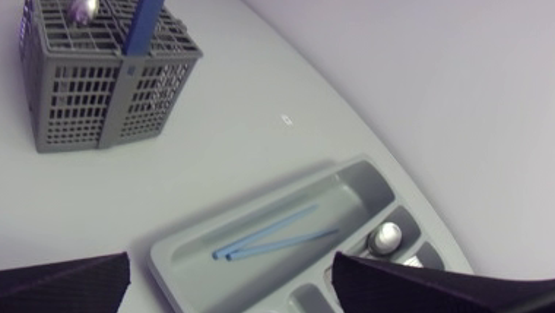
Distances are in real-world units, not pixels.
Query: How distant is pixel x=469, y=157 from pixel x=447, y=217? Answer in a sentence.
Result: Taking depth into account, pixel x=447, y=217 and pixel x=469, y=157 are 14.2 centimetres apart.
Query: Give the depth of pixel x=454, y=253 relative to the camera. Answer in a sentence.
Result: From the look of it, pixel x=454, y=253 is 59.3 centimetres from the camera.
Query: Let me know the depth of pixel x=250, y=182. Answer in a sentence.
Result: Seen from the camera, pixel x=250, y=182 lies at a depth of 39.7 centimetres.
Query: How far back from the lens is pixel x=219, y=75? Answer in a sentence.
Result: From where the picture was taken, pixel x=219, y=75 is about 52.6 centimetres away.
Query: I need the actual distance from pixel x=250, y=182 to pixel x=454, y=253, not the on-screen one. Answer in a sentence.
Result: Pixel x=250, y=182 and pixel x=454, y=253 are 47.5 centimetres apart.
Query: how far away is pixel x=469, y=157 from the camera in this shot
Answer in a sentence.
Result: The camera sees pixel x=469, y=157 at a depth of 61.5 centimetres.
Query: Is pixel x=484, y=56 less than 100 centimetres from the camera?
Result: yes
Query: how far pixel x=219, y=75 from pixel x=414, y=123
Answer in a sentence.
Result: Pixel x=219, y=75 and pixel x=414, y=123 sit about 42.6 centimetres from each other.
